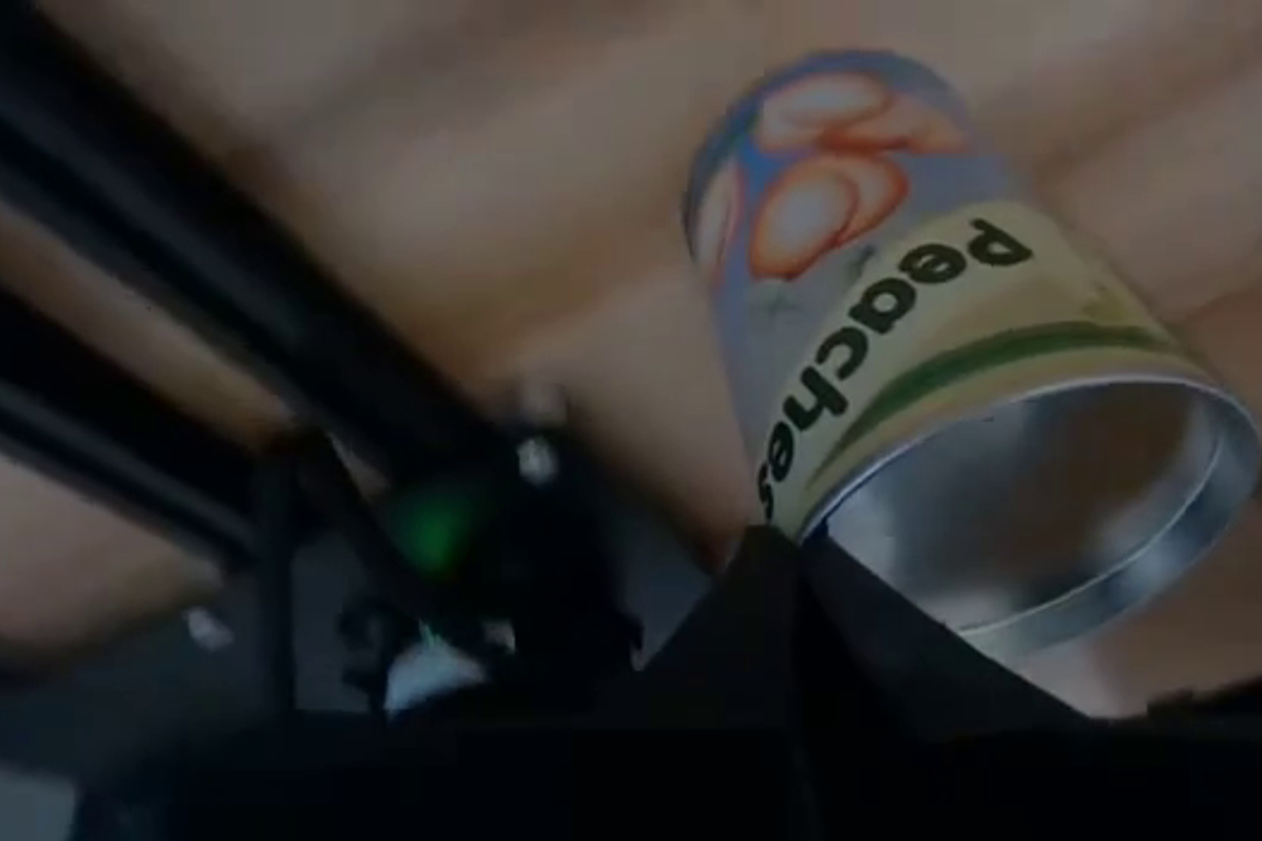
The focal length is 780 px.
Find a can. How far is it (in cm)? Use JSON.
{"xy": [1038, 480], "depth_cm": 13.4}
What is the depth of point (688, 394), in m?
0.21
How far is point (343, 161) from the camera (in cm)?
15.1
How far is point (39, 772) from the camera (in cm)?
24.6
